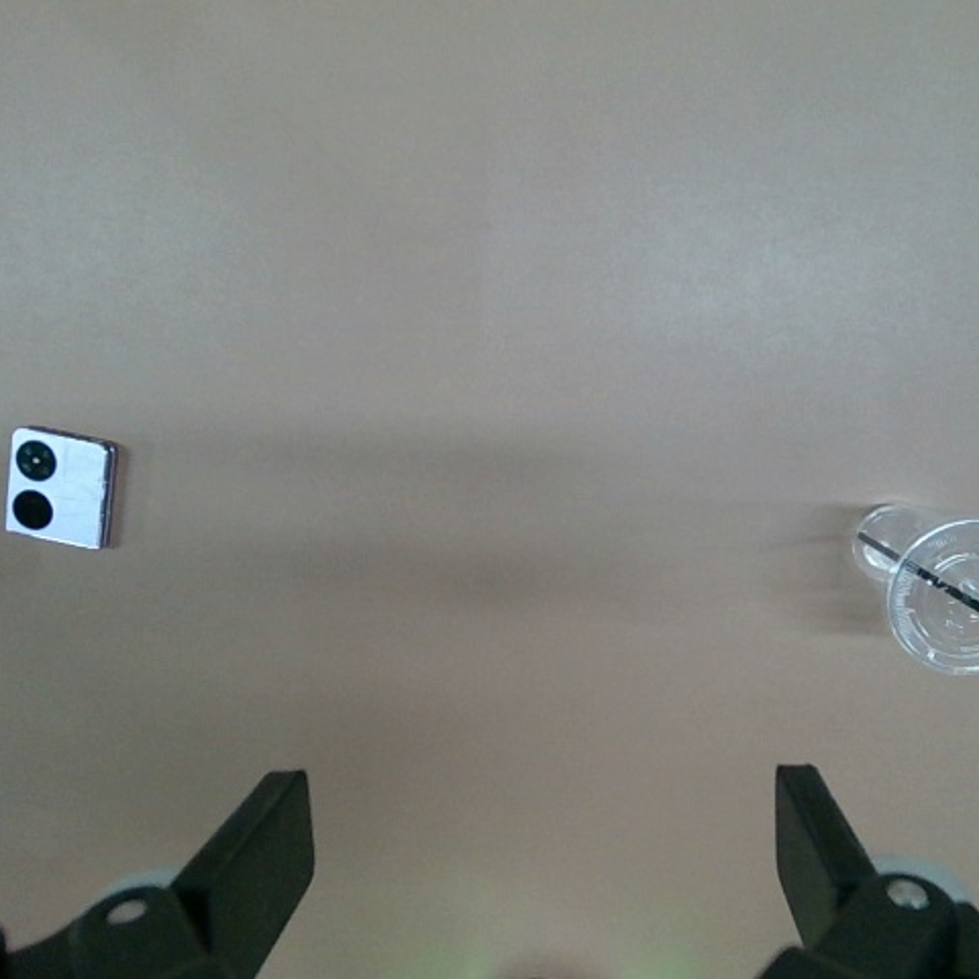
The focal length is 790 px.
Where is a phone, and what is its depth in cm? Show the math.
Position in the image: (62, 488)
Opposite edges: (6, 482), (113, 494)
Apparent span = sqrt((113 - 6)^2 + (494 - 482)^2) = 108 px
True span: about 8.4 cm
Distance from the camera = focal length * true span / apparent span = 790 * 8.4 / 108 = 61.4 cm
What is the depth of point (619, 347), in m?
0.591
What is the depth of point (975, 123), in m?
0.554
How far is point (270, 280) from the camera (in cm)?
58.9
